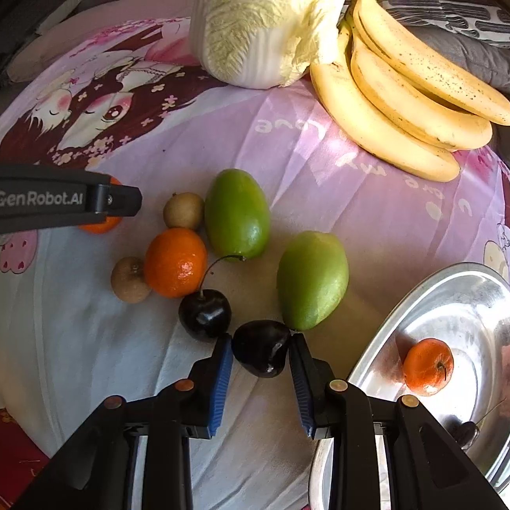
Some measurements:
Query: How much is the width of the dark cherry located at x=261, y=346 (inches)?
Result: 1.1
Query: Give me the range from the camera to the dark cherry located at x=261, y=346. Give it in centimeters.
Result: 10.8
